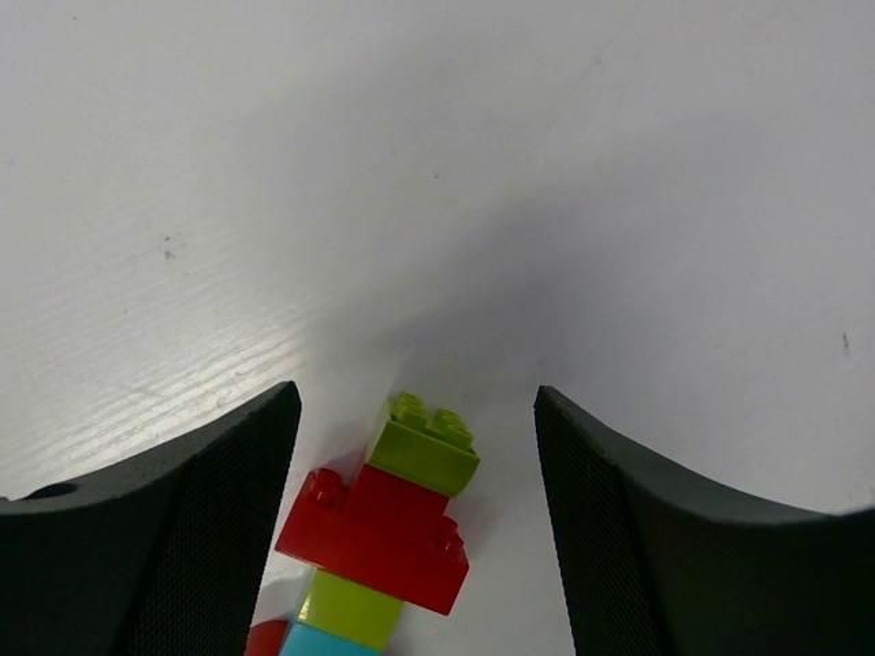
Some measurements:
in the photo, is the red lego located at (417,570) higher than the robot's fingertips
No.

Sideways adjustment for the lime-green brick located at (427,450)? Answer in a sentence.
For the fingers to line up with the lime-green brick located at (427,450), the hand should shift 0.3 cm to the right.

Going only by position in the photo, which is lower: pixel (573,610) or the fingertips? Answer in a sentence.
Pixel (573,610) is lower in the photo.

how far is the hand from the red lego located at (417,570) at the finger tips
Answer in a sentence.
The distance from the fingertips to the red lego located at (417,570) is 6.9 cm.

